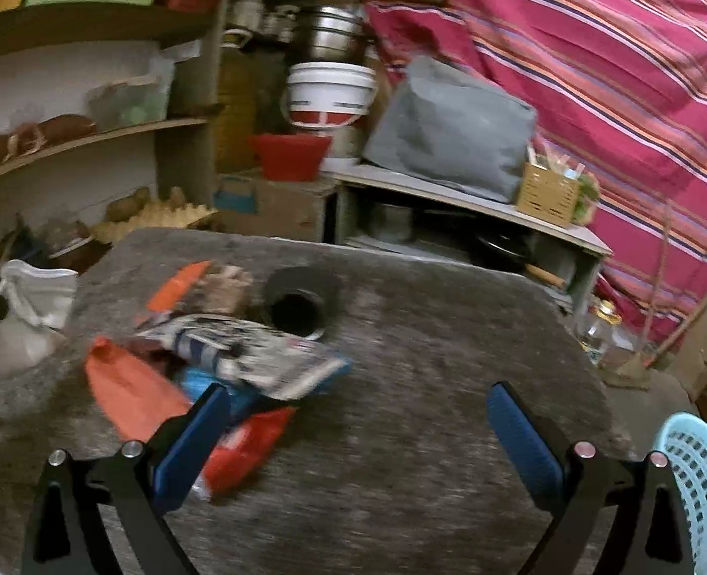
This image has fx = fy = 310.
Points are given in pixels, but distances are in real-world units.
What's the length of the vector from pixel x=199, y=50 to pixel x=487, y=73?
The distance is about 0.925 m.

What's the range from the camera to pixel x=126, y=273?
Its depth is about 0.361 m.

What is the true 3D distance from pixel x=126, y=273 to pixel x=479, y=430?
~0.472 m

